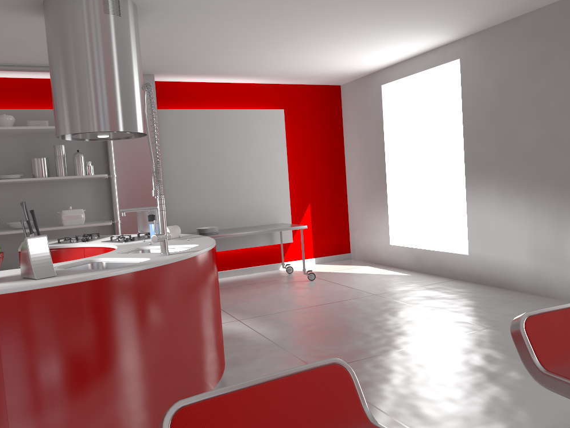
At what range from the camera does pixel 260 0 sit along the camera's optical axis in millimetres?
3860

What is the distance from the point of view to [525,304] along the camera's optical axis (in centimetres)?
450

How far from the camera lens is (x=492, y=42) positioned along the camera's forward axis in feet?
16.4

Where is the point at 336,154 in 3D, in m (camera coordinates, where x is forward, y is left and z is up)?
(7.55, -0.76, 0.88)

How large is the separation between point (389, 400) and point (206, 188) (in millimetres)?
4206

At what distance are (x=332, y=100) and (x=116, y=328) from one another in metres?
5.89

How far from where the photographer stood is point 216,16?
4.17 m

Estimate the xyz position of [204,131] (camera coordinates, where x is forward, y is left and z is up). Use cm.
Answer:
(639, 101, 103)

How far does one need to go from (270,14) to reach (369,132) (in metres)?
3.12

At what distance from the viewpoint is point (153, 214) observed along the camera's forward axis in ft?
12.2

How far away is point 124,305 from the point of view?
2.26 metres

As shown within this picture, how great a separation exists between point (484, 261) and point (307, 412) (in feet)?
15.9

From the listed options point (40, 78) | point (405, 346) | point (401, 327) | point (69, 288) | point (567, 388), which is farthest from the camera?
point (40, 78)

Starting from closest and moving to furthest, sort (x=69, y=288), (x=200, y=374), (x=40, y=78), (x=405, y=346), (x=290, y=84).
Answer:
1. (x=69, y=288)
2. (x=200, y=374)
3. (x=405, y=346)
4. (x=40, y=78)
5. (x=290, y=84)

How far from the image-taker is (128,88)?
3.62 metres

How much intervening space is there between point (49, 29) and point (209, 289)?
7.22 feet

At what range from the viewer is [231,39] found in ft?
15.9

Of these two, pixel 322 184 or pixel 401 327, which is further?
pixel 322 184

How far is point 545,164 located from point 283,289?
298 centimetres

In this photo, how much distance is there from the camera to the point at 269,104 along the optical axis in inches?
279

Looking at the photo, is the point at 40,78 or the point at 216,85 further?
the point at 216,85

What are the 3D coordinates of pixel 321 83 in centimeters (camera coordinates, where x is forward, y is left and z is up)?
(732, -52, 187)
